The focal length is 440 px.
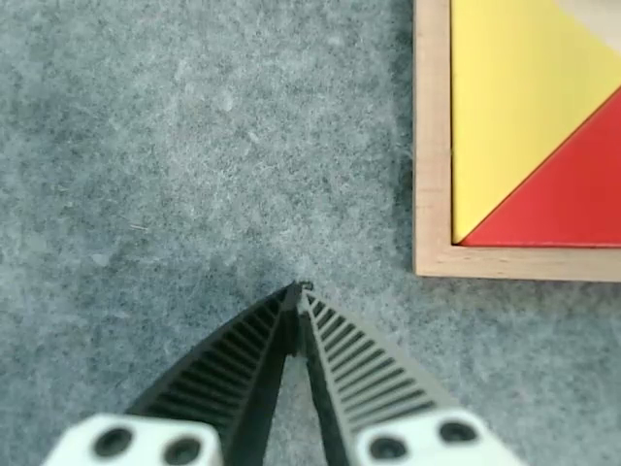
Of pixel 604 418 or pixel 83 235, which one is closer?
pixel 604 418

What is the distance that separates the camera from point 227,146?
0.478ft

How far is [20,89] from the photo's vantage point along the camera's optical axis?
0.519 ft

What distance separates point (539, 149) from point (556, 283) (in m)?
0.040

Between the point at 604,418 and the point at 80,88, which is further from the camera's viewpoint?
the point at 80,88

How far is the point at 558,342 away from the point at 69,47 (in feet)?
0.617

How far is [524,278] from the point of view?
12.1cm

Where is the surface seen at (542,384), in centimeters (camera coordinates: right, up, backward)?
(6.7, -4.4, -12.6)

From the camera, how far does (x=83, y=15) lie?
0.516 ft

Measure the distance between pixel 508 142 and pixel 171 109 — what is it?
4.23 inches

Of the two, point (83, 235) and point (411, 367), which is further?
point (83, 235)

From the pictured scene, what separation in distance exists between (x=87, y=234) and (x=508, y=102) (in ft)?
0.457

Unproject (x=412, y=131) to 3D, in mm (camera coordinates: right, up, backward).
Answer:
(32, 32, -137)

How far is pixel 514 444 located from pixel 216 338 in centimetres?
9.0

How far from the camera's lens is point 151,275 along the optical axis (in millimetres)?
145

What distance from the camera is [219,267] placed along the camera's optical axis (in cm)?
14.2

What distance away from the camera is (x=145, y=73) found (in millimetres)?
152

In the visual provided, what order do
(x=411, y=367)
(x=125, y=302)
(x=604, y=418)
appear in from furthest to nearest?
(x=125, y=302) → (x=604, y=418) → (x=411, y=367)

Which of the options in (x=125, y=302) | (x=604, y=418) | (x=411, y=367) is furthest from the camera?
(x=125, y=302)

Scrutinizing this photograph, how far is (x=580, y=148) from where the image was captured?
12.0 cm

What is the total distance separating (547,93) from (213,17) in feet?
0.356

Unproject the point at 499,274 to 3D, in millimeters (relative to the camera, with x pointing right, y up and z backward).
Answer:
(52, -12, -121)

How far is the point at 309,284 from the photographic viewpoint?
135mm
